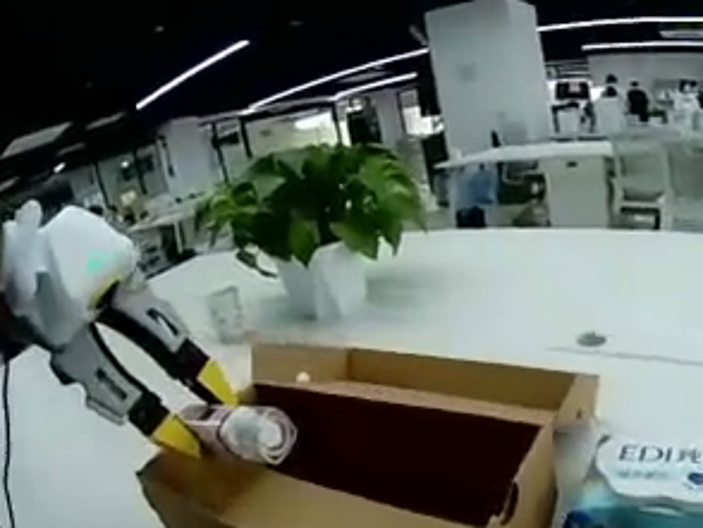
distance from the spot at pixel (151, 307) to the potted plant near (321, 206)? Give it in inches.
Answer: 19.6
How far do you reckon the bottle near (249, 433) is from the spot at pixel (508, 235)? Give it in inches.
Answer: 39.8
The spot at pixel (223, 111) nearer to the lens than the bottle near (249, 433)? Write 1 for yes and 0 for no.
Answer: 0
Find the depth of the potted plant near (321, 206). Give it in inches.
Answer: 31.5
